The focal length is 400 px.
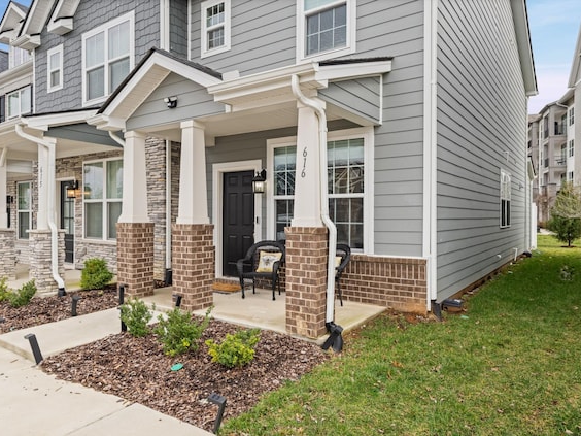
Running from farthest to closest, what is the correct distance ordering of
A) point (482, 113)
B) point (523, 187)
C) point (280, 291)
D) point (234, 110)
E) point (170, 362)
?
point (523, 187) > point (482, 113) > point (280, 291) > point (234, 110) > point (170, 362)

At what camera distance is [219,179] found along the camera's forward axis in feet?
25.4

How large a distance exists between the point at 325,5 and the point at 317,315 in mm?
4850

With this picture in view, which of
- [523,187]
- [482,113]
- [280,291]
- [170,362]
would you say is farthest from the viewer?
[523,187]

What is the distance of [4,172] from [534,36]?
592 inches

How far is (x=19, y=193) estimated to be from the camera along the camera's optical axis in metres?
12.1

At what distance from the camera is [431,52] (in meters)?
5.51

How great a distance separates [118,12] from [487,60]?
26.2 ft

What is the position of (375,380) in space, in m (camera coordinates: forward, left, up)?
(3.52, -0.74, -1.42)

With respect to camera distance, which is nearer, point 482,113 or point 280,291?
point 280,291

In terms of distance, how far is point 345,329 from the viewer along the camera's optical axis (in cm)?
464

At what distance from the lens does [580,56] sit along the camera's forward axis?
84.8 ft

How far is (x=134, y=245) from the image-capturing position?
248 inches

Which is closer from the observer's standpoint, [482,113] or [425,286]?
[425,286]

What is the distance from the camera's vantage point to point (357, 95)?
5229mm

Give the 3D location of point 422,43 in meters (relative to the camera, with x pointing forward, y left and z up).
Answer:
(5.55, -1.81, 2.39)

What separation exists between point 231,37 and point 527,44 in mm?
9567

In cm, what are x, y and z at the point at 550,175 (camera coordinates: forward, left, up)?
(3334, -2132, 346)

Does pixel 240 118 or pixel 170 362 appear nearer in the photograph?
pixel 170 362

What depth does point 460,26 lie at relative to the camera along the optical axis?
6777mm

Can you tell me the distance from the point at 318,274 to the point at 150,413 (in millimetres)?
2082

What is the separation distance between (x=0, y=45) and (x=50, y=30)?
381 inches

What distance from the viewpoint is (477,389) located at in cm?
341
